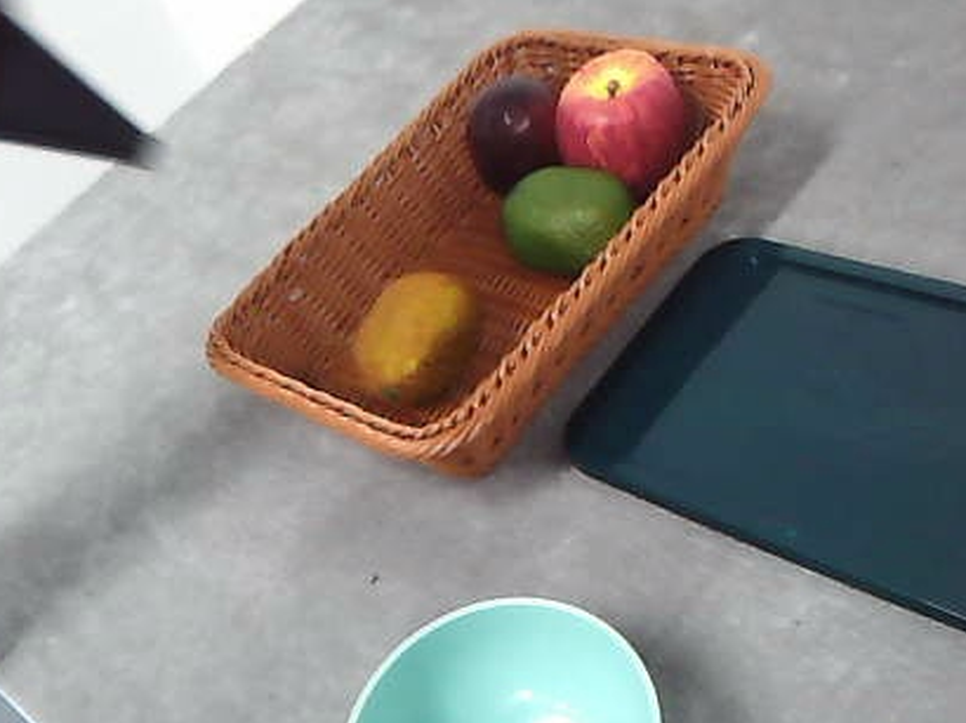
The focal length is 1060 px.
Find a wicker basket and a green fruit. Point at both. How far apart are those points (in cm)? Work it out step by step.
Wicker basket: at (321, 309), depth ≈ 59.7 cm
Green fruit: at (568, 213), depth ≈ 53.2 cm
Gap in the image plane ≈ 13.8 cm
Depth gap = 59.7 - 53.2 = 6.5 cm
Total distance = √(gap in the image plane² + depth gap²) = √(13.8² + 6.5²) = 15.3 cm
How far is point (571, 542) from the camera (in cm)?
48.8
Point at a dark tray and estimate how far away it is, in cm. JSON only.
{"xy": [929, 450], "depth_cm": 45.0}
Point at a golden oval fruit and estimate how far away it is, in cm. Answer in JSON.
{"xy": [413, 335], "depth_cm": 52.4}
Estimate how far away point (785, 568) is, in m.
0.45
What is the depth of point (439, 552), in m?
0.51
